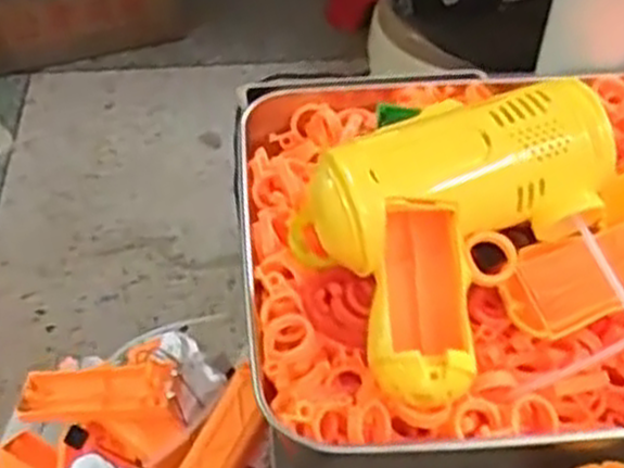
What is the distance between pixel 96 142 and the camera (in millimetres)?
1602

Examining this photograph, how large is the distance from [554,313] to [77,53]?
1.564 m

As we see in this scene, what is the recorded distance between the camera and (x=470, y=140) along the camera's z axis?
0.366 m

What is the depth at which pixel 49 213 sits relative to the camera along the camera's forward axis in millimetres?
1486

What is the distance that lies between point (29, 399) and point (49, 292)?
843mm

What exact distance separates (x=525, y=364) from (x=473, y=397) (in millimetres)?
45

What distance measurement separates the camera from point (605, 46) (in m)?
0.524

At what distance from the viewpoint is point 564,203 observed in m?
0.374

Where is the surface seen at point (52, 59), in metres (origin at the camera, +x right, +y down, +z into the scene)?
(-0.528, -0.356, 1.762)

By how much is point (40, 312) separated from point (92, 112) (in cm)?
50.1

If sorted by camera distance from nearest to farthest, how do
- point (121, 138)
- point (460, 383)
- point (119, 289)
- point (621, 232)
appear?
point (460, 383)
point (621, 232)
point (119, 289)
point (121, 138)

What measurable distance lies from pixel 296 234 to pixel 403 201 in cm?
6.8

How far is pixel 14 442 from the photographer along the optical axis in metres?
0.598

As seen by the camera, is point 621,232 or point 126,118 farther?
point 126,118

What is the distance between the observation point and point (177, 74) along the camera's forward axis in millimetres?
1783

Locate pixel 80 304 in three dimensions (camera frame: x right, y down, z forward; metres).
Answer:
(-0.362, 0.110, 1.345)

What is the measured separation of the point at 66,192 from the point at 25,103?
281mm

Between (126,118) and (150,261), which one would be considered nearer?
(150,261)

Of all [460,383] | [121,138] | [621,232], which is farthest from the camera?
[121,138]

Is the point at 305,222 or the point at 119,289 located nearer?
the point at 305,222

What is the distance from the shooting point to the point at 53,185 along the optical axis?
1.528 meters

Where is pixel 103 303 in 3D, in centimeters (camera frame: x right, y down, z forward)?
(-33.0, 11.0, 135.9)

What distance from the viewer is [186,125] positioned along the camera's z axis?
5.391 ft
